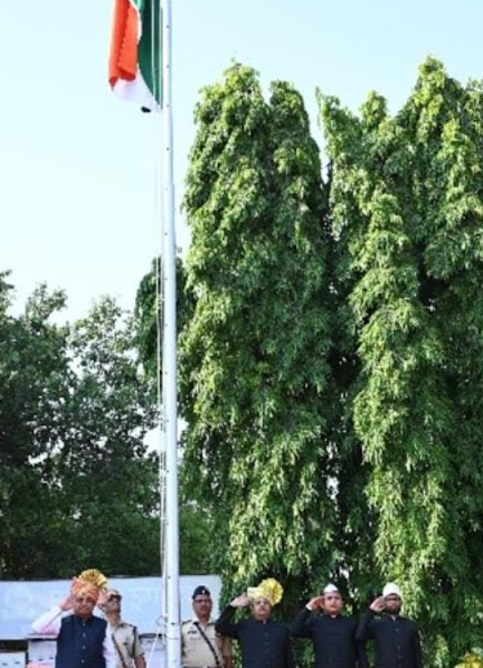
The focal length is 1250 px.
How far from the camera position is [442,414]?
1659 centimetres

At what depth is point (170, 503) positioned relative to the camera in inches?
403

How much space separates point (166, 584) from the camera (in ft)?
32.4

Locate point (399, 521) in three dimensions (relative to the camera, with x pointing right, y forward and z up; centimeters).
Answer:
(205, 1620, -242)

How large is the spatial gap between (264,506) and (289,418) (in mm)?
1278

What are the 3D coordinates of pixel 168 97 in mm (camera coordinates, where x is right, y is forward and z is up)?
(-666, 11381, 2147)

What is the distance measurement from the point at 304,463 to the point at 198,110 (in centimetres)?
558

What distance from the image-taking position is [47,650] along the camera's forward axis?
18556mm

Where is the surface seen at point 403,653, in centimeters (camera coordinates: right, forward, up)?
(127, 986, -250)

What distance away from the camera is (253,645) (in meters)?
9.54

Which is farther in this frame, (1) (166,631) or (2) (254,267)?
(2) (254,267)

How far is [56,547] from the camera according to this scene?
25.1m

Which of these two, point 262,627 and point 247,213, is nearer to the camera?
point 262,627

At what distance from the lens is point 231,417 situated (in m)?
17.4

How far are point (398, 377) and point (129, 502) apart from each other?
11.1 metres

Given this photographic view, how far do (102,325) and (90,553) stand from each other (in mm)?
5127

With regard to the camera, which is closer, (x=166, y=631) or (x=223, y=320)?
(x=166, y=631)

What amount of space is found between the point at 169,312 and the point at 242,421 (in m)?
6.82

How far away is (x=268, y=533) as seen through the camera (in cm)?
1698

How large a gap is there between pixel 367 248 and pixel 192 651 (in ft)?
27.4

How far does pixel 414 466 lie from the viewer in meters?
16.3
